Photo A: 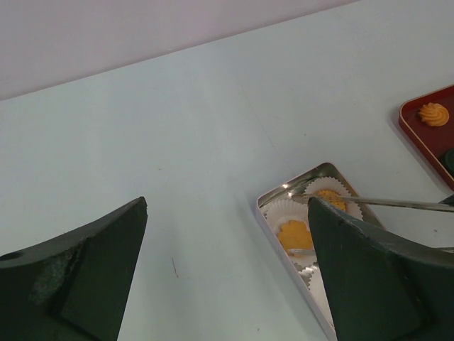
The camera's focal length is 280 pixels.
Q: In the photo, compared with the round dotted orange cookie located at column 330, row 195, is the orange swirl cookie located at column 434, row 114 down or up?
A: up
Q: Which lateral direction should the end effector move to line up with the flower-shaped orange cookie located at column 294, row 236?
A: right
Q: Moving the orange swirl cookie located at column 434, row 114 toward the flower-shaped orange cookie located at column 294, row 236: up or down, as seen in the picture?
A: down
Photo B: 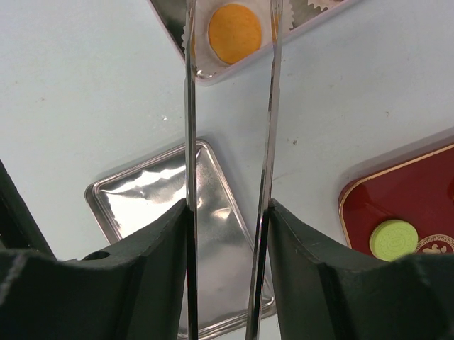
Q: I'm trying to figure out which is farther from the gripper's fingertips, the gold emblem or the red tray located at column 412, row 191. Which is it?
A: the gold emblem
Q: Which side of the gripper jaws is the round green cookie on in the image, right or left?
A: right
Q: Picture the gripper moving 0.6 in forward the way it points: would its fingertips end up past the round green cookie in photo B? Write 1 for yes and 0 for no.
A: 0
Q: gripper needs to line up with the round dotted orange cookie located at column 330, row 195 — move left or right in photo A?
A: right
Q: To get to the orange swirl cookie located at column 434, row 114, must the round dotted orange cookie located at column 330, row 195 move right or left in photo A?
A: right
